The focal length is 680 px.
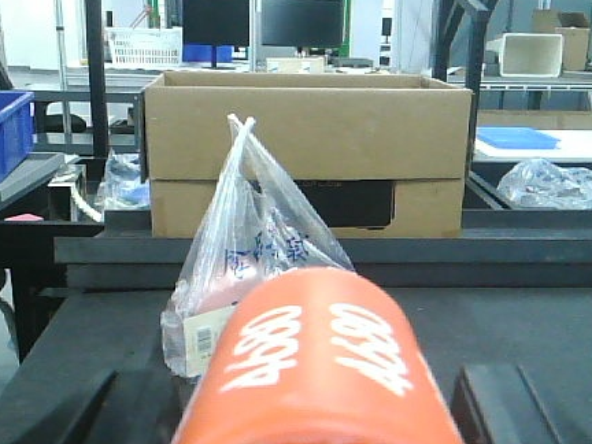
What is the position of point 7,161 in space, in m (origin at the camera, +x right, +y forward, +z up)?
(-0.656, 1.557, 0.139)

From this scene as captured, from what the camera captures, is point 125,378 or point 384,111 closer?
point 125,378

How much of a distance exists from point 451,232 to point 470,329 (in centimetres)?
18.7

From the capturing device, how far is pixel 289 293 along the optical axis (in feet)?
0.462

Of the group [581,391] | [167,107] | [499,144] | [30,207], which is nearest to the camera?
[581,391]

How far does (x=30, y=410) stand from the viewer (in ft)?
2.192

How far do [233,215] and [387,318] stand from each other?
0.617 m

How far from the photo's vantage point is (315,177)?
942 millimetres

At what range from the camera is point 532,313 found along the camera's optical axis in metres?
0.913

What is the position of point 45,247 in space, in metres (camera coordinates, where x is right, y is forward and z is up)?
(-0.462, 1.262, -0.047)

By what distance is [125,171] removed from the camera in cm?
148.4

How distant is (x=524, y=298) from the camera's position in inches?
37.87

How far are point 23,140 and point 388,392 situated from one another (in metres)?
1.738

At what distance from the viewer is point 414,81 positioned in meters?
1.088

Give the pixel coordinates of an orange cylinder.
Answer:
[318, 413]

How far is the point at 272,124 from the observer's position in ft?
2.988

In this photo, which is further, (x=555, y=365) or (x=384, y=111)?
(x=384, y=111)

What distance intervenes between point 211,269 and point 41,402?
212 mm
